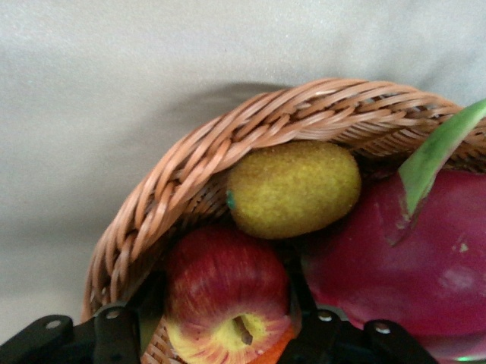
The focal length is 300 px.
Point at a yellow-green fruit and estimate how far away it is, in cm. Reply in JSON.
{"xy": [291, 189], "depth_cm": 12.8}
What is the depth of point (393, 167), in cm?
16.5
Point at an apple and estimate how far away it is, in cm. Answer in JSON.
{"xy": [228, 299], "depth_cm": 13.3}
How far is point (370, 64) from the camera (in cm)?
18.4
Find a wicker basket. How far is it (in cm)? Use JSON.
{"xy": [380, 119], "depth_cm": 12.9}
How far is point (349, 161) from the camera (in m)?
0.137
